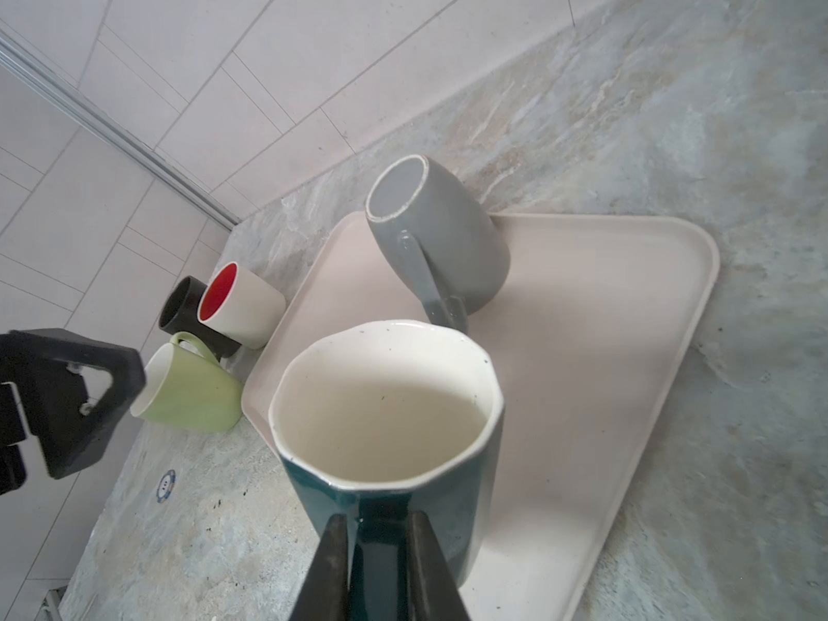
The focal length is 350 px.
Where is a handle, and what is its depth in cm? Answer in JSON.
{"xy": [443, 307], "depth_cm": 23.6}
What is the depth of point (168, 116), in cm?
63.4
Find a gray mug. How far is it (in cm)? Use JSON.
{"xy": [439, 240], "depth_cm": 23.1}
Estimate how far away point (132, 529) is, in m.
0.497
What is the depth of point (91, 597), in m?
0.492
